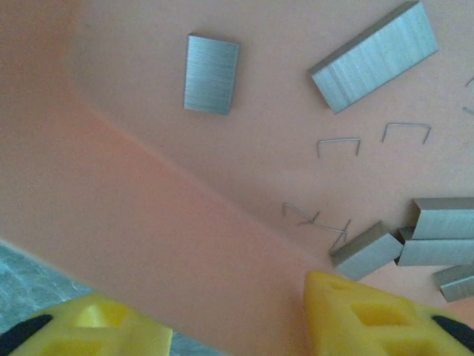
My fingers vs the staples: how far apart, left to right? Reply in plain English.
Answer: 3.2 centimeters to the right, approximately.
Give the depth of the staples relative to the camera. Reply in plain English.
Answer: 6.9 centimeters.
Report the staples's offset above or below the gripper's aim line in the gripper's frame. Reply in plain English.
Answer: You need 6.8 centimeters up.
